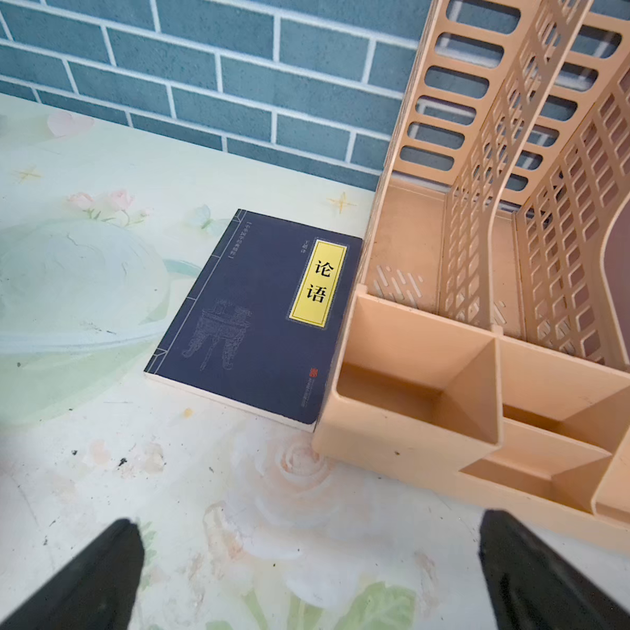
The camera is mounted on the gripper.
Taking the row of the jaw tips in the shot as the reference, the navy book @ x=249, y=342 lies above it.
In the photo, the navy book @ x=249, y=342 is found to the left of the gripper.
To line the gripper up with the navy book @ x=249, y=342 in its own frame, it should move 43 mm left and 49 mm down.
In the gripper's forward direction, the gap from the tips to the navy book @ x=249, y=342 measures 185 mm.
